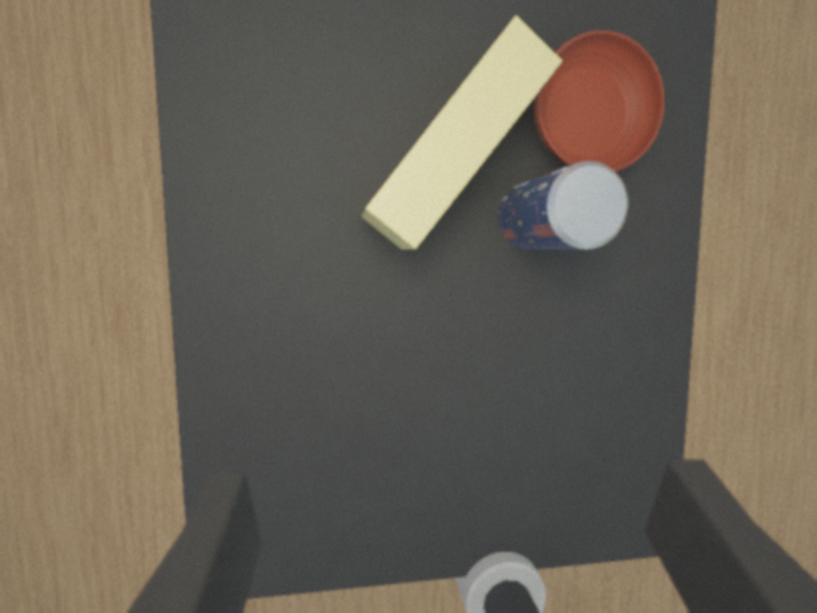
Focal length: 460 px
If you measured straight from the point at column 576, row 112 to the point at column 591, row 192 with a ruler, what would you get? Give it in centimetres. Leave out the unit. 15.6
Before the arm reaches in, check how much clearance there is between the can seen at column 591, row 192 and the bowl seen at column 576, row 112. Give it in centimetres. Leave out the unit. 2.1
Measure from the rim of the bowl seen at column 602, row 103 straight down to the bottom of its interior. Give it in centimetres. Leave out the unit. 2.8
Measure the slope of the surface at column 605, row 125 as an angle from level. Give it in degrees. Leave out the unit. 0
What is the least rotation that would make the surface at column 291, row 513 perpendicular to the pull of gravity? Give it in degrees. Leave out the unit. 0
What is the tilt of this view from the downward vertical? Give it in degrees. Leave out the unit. 11
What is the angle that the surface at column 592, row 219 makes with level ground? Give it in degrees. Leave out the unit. 0
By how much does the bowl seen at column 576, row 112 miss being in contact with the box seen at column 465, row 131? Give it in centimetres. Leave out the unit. 0.5
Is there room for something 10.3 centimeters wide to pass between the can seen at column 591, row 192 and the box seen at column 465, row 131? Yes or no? No
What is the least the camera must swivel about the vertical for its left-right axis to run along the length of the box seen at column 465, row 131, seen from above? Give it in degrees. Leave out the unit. 52
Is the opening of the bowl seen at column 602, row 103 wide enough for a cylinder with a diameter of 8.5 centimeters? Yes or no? Yes
